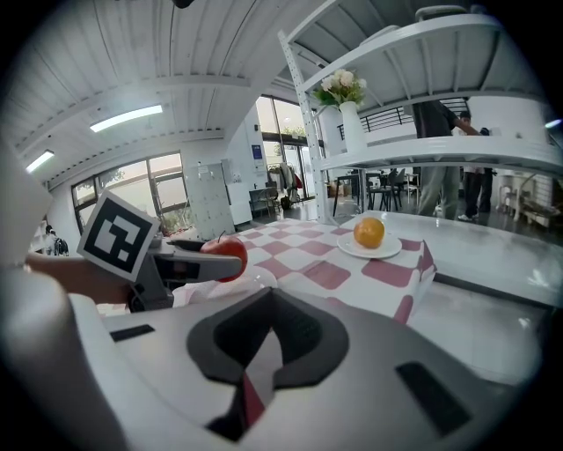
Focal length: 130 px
The plate at (250, 282) vs the point at (213, 247): is the first one farther from the camera? True or false? True
Length of the straight line joining the apple at (233, 247) and the plate at (250, 282)? Tell me briefly. Close to 7.5 centimeters.
Distance of the point at (155, 257) from the lens? Tell me briefly. The camera is 11.1 centimeters from the point at (155, 257).
How far away from the viewer does the apple at (233, 247) sit? Tell me briefly. Roughly 19.3 centimeters from the viewpoint.
dist the point at (209, 148) to the point at (213, 247)? Tell me briefly. That's roughly 370.4 centimeters.
Please estimate how far the point at (241, 238) lies from the point at (227, 238). Tell me briefly. It's about 31.9 centimeters.
Which is at less depth: the point at (215, 210) or the point at (227, 238)? Tell me briefly. The point at (227, 238) is in front.
Compute the norm of the vector from the point at (201, 175) to the point at (215, 210). Tell me briefly. They're about 85.6 centimeters apart.
